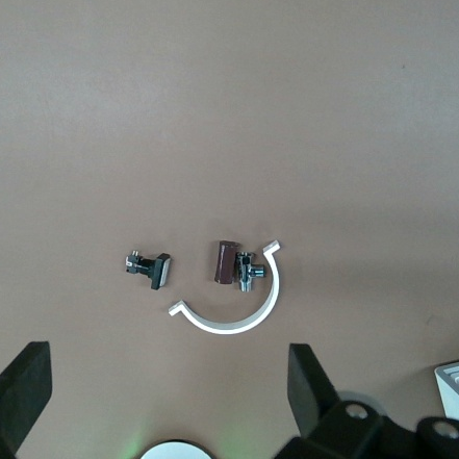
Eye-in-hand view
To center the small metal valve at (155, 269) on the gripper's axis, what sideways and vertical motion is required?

4.9 cm to the left, then 5.9 cm down

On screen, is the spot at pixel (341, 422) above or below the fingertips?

below

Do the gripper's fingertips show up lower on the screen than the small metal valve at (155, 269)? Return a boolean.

true

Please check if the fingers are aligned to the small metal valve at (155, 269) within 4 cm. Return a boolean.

false

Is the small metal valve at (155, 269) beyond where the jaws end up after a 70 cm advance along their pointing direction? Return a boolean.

false

